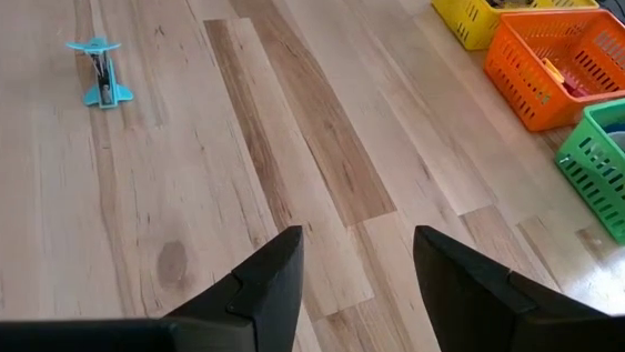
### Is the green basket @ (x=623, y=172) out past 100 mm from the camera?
Yes

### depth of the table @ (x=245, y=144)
270 mm

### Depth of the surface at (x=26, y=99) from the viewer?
260 mm

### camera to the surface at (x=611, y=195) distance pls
266 mm

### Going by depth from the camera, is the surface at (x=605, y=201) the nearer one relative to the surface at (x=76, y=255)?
No

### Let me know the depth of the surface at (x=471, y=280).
71 mm

